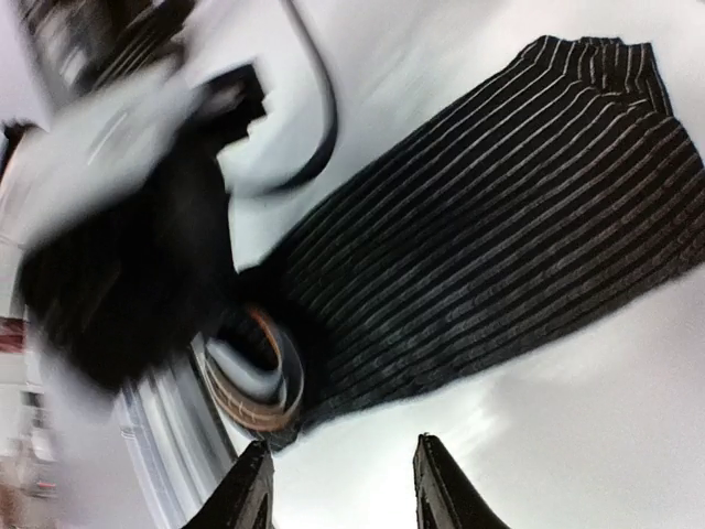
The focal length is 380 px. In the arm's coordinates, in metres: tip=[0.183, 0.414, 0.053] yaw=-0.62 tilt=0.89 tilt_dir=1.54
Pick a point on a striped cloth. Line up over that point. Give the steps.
Striped cloth: pixel (544, 201)
Spot straight below the gripper: (425, 423)
Error right in the image ≈ 0.055 m
Error up in the image ≈ 0.081 m
Image right, in the arm's axes = (cos(yaw), sin(yaw)) = (cos(-0.62), sin(-0.62)) = (0.814, -0.581)
Image up, in the arm's axes = (-sin(yaw), cos(yaw)) = (0.581, 0.814)
Move = error right × image right + error up × image up = 0.055 × (0.814, -0.581) + 0.081 × (0.581, 0.814) = (0.092, 0.034) m
Goal = tip + move = (0.183, 0.414) + (0.092, 0.034) = (0.275, 0.448) m
Length of the move = √(0.092² + 0.034²) = 0.098 m
Already lined up (within 0.02 m)? 0.098 ≥ 0.02, so no
